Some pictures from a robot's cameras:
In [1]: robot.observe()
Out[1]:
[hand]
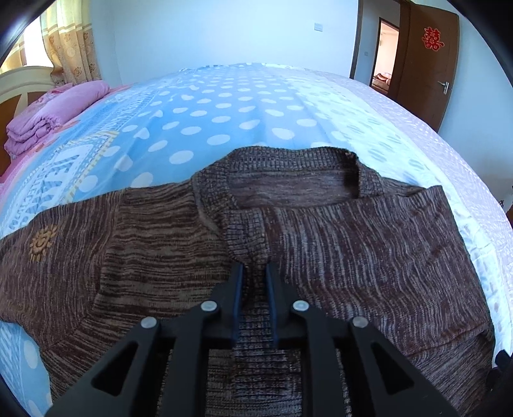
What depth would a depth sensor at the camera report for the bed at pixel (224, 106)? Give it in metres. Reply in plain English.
About 0.34 meters from the camera.

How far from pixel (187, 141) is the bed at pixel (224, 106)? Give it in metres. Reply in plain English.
Around 0.15 meters.

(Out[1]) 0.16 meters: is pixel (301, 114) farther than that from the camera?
yes

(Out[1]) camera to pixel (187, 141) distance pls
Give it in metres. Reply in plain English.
Depth: 0.25 meters.

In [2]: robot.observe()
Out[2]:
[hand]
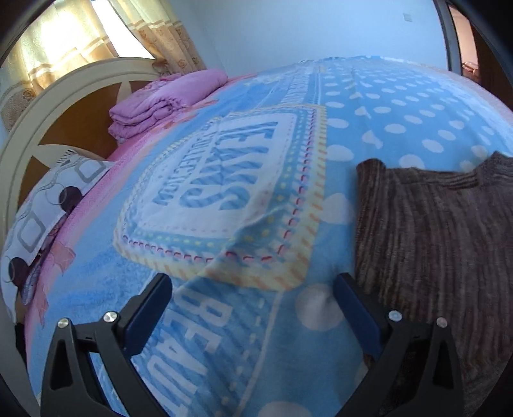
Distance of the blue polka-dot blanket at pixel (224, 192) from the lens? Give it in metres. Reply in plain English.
Approximately 0.20 meters.

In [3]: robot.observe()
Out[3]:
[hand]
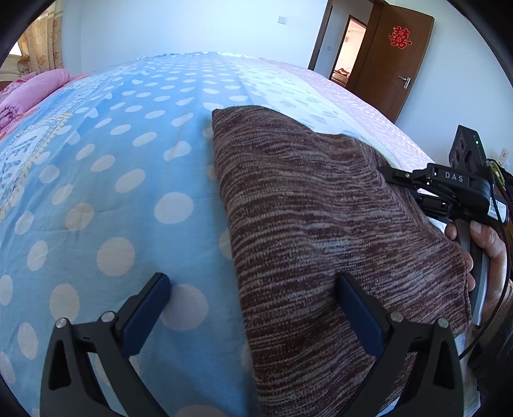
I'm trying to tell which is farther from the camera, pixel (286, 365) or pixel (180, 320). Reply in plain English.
It would be pixel (180, 320).

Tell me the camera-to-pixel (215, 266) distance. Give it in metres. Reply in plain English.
The camera is 0.12 meters from pixel (215, 266).

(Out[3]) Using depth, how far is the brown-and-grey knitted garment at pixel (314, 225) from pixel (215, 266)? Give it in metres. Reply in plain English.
Around 0.06 meters, point to point.

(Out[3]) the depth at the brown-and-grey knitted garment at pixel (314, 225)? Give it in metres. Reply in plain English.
It's about 0.11 meters away.

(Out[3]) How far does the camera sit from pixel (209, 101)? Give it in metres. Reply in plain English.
0.26 meters or so.

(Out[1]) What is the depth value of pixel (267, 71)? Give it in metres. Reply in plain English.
Maybe 0.68 meters.

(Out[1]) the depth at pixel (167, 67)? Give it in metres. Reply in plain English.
I'd say 1.41 meters.

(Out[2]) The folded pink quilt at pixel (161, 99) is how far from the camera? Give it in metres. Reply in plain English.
0.62 meters.

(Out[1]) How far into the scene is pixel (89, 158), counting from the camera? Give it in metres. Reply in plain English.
The depth is 0.23 meters.

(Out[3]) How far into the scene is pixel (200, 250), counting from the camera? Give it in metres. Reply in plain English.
About 0.12 meters.

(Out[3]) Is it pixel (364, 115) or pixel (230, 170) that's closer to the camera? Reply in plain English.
That would be pixel (230, 170).

